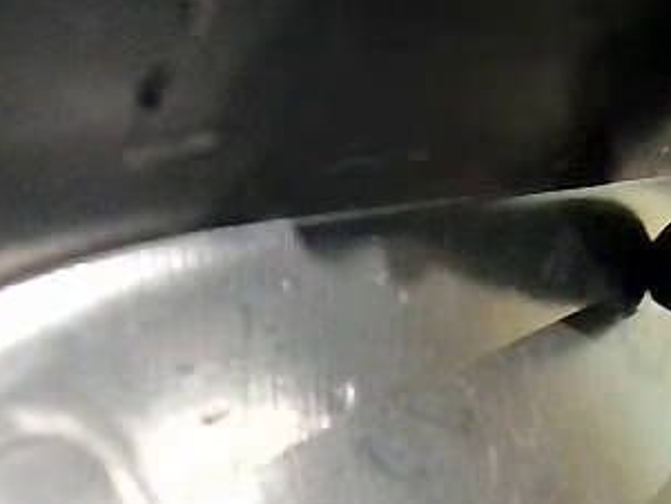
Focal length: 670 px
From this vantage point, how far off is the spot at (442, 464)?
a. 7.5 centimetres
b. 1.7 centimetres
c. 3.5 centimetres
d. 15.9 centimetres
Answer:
a
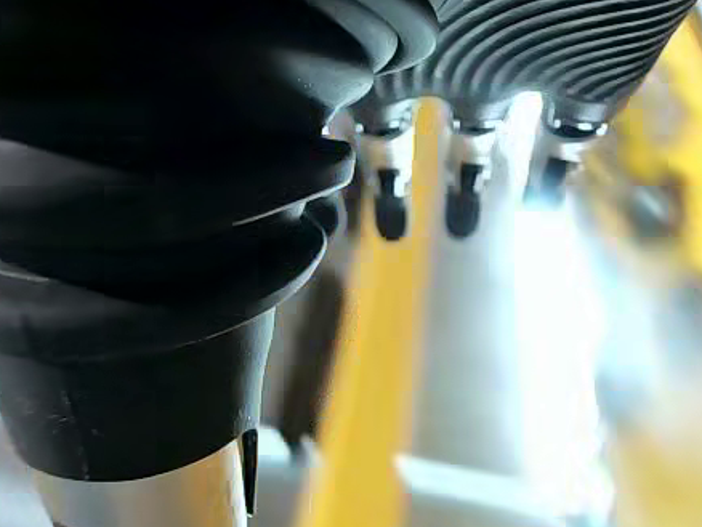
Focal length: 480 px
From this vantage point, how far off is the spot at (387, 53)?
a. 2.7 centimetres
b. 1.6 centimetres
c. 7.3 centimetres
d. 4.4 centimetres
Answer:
c
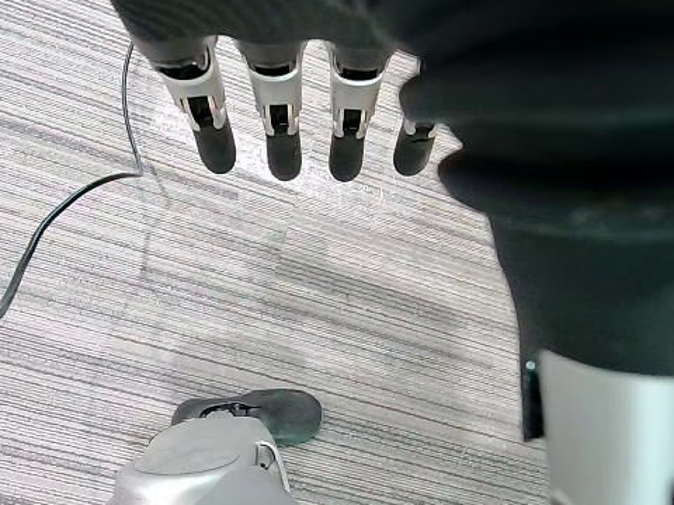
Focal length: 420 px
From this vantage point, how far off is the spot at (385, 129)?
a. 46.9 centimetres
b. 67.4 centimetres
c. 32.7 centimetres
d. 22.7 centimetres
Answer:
b
